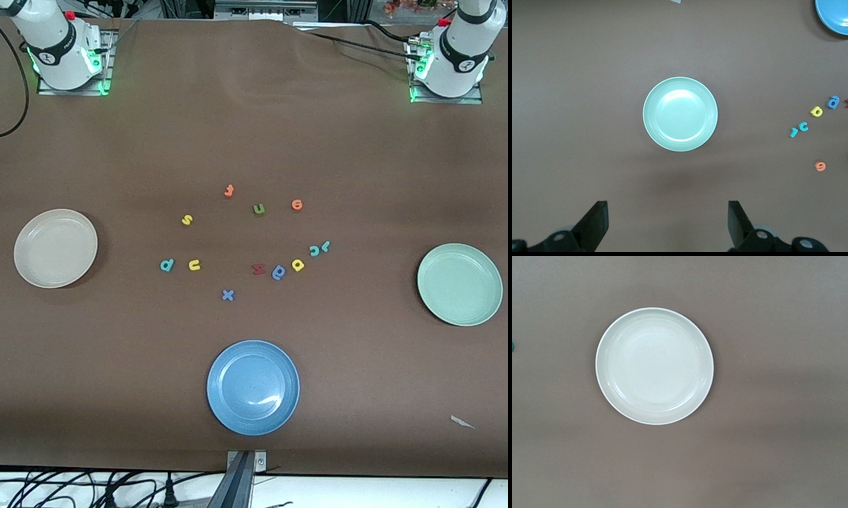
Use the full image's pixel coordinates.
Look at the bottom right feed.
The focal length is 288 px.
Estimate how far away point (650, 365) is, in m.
0.499
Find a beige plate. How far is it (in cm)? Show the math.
Location: (653, 366)
Endpoints: (595, 366), (714, 366)
Apparent size = 714 - 595 = 119 px
Physical size ≈ 20.1 cm
Distance = focal length * physical size / apparent size = 288 * 20.1 / 119 = 48.6 cm
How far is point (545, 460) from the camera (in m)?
0.572
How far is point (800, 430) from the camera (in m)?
0.549
